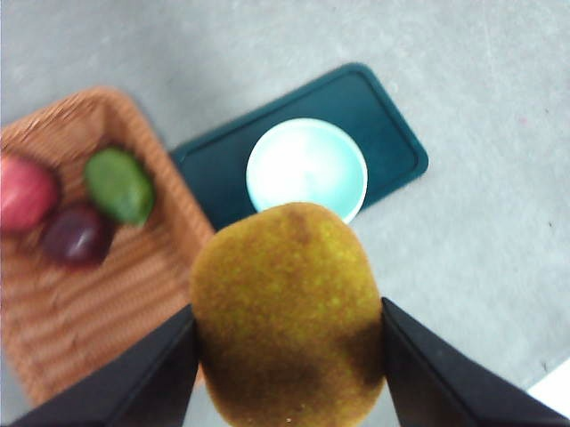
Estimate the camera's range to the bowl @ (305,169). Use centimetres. 45.4 cm
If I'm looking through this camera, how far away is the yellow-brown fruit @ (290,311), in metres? 0.096 m
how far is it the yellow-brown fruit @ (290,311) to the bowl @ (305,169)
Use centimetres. 36.5 cm
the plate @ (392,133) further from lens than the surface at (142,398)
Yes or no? yes
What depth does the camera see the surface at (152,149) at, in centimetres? 38.7 cm
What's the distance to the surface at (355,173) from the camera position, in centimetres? 42.4 cm
